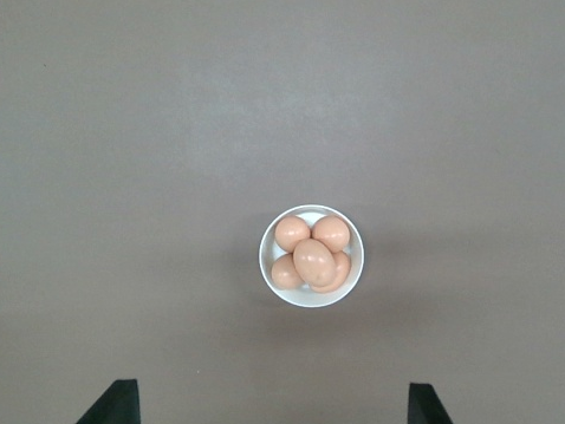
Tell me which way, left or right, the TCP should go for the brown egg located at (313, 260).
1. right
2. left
1.
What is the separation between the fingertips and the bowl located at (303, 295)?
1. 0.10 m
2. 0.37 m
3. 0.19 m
2.
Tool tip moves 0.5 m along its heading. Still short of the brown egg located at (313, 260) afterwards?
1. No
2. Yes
1.
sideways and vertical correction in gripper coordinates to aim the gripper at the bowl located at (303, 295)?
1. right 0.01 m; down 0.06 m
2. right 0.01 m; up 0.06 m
1.
